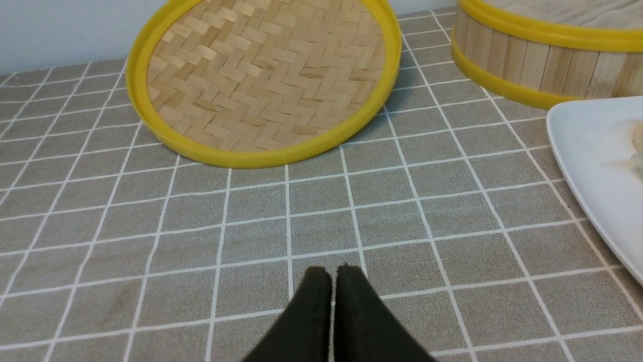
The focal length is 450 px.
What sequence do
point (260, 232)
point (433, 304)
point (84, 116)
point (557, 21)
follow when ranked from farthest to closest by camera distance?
point (84, 116) > point (557, 21) > point (260, 232) > point (433, 304)

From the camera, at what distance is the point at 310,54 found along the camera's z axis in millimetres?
459

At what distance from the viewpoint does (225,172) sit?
380mm

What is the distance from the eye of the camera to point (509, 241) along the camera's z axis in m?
0.295

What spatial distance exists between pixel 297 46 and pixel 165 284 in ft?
0.920

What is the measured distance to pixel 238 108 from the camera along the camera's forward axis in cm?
42.8

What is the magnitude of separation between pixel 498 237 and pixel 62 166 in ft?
1.216

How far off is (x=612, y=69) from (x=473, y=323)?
23.9cm

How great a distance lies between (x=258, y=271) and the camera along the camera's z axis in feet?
0.977

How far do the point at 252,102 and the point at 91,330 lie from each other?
240 millimetres

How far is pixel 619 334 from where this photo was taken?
242 mm

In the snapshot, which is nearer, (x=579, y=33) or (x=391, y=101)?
(x=579, y=33)

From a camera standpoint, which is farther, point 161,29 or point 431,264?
point 161,29

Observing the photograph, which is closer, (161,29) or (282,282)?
(282,282)

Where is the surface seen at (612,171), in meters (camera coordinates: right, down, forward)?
(0.204, -0.011, 0.322)

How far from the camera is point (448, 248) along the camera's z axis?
11.65 inches

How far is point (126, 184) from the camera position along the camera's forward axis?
38.2 centimetres

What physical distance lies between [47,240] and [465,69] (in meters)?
0.395

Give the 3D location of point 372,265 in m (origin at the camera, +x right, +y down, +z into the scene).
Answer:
(0.032, 0.051, 0.292)

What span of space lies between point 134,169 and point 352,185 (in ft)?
0.631

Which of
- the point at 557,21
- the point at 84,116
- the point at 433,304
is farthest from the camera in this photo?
the point at 84,116

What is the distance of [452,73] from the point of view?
45.8 centimetres

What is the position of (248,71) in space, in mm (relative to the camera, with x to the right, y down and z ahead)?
(-76, -117, 460)
